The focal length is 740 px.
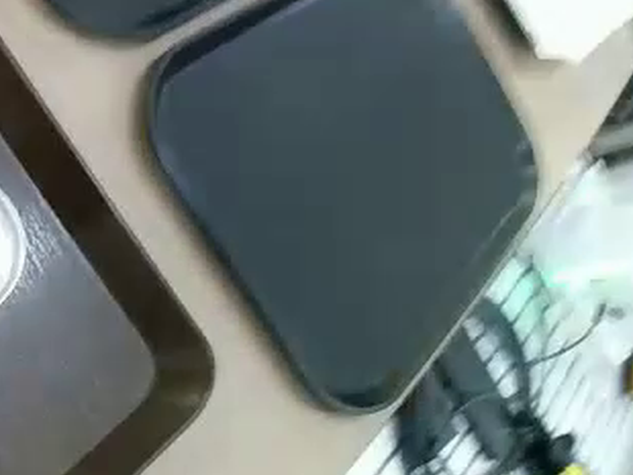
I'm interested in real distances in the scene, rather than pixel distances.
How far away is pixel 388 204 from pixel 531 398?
0.46 meters

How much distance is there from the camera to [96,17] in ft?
1.32

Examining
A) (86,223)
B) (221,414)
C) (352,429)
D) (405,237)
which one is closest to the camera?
(86,223)

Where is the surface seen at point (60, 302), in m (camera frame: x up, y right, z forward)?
(-0.032, -0.130, 0.358)

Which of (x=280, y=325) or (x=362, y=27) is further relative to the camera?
(x=362, y=27)

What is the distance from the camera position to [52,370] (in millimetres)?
347

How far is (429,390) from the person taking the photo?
74.1cm

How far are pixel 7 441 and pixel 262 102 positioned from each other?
264 millimetres

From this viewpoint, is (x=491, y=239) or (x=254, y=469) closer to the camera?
(x=254, y=469)

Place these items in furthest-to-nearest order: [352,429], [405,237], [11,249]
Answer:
1. [405,237]
2. [352,429]
3. [11,249]

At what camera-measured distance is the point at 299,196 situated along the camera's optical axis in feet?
1.57

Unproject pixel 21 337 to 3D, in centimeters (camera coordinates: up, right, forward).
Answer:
(-4.8, -14.5, 34.1)

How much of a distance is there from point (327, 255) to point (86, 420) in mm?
198

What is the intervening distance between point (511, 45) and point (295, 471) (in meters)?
0.48

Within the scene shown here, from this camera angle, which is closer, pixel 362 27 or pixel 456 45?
pixel 362 27

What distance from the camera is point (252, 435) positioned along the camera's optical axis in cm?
42.2

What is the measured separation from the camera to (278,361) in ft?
1.46

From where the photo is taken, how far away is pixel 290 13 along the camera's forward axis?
508 mm

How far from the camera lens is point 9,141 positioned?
35.8cm

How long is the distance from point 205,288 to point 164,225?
44 millimetres

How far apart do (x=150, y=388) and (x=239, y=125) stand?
17.5cm

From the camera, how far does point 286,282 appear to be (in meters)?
0.46

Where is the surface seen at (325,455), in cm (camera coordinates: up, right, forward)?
(-13.9, 0.7, 45.5)
